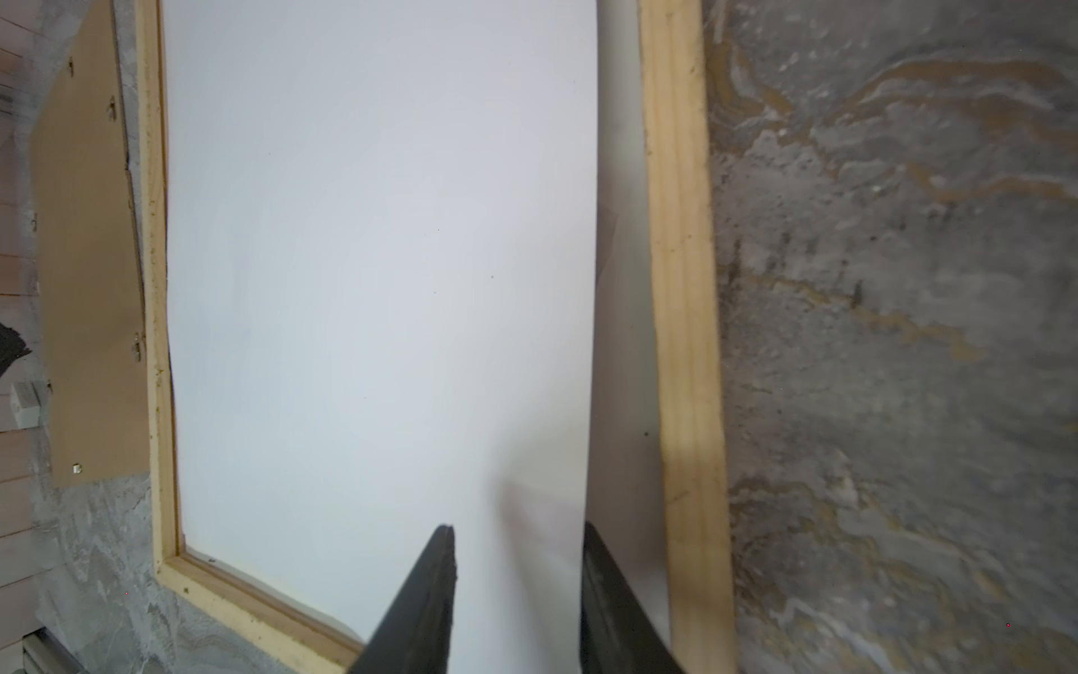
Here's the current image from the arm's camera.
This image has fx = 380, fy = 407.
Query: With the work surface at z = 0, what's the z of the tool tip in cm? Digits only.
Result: 3.8
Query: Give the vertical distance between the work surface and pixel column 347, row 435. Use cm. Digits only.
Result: 2.1
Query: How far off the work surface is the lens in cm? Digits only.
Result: 11.9
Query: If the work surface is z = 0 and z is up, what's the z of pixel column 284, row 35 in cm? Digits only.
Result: 1.9
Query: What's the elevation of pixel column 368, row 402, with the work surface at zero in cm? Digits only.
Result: 2.2
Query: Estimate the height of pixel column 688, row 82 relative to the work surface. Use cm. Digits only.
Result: 1.6
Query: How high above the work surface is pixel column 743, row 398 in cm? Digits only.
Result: 0.0
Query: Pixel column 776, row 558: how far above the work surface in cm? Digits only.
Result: 0.0
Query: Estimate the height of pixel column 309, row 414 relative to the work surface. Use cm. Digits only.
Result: 2.0
